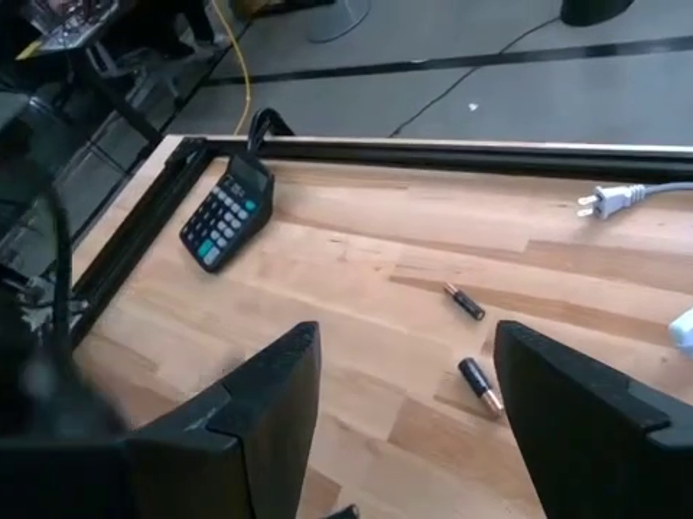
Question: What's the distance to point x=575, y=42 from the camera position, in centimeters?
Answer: Its depth is about 178.4 centimeters.

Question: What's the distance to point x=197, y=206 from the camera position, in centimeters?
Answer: Its depth is about 68.5 centimeters.

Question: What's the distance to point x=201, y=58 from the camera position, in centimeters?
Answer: Its depth is about 328.3 centimeters.

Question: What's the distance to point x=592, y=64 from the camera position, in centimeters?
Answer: Its depth is about 168.1 centimeters.

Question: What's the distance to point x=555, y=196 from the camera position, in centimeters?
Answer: Its depth is about 41.7 centimeters.

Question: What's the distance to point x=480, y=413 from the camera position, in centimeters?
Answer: Its depth is about 34.5 centimeters.

